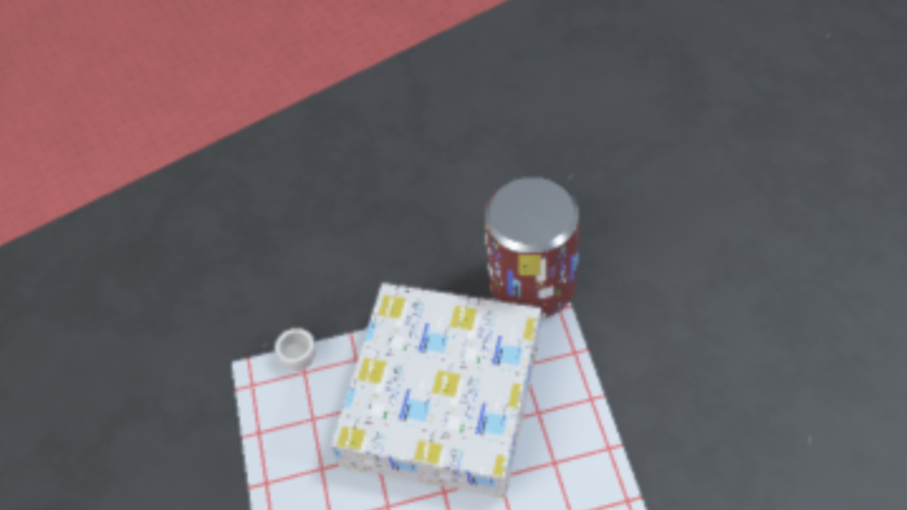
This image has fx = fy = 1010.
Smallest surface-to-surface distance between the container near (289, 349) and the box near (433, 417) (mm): 47
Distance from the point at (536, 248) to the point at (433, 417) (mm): 152
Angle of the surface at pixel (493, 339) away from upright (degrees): 90
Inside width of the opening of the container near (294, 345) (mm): 25
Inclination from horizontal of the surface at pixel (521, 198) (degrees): 0
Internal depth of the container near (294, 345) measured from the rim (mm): 14
